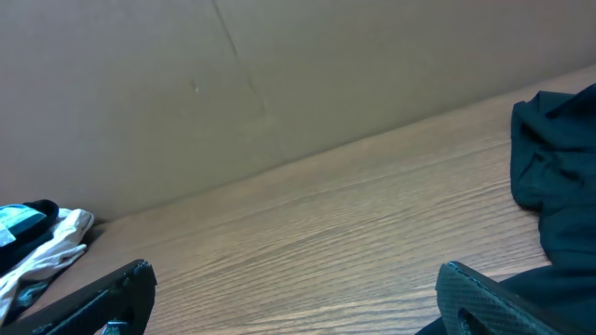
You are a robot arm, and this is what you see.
<question>Tell me whether the jaws would still fall short of the clothes near (554, 177) once pushed 30 cm along their axis. Yes or no?</question>
<answer>No</answer>
<question>how far sideways is the clothes near (554, 177) from the tool tip
Reply in plain English.</question>
<answer>About 27.2 cm right, I think.</answer>
